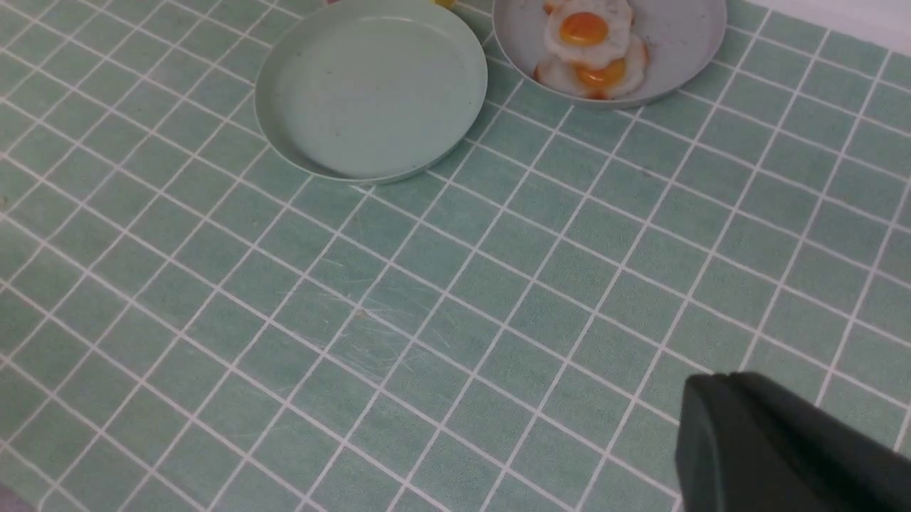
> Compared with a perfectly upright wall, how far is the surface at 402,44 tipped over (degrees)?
approximately 86 degrees
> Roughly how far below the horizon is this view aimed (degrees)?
approximately 62 degrees
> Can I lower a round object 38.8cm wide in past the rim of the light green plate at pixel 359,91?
no
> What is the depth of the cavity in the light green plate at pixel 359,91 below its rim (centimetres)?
approximately 1.4cm
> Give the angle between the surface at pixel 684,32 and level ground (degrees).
approximately 3 degrees
